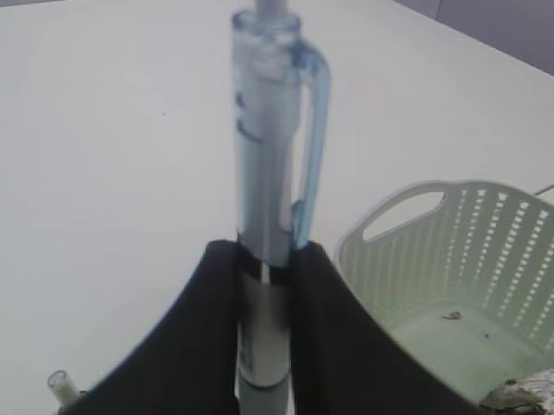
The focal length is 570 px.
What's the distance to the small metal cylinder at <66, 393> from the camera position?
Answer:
I'd estimate 16.3 cm.
